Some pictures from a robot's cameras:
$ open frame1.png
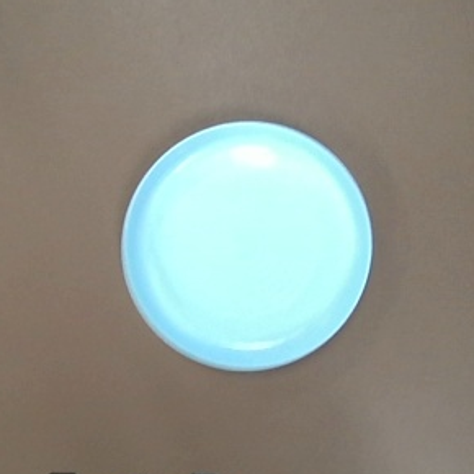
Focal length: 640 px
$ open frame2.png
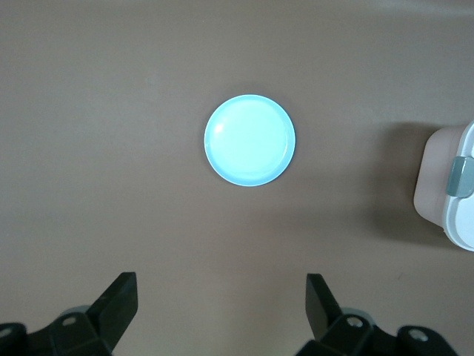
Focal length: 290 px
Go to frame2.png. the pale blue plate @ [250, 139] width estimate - 7.4 in.
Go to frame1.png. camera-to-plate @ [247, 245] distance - 19.1 in.
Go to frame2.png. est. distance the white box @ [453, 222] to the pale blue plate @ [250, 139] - 15.3 in.
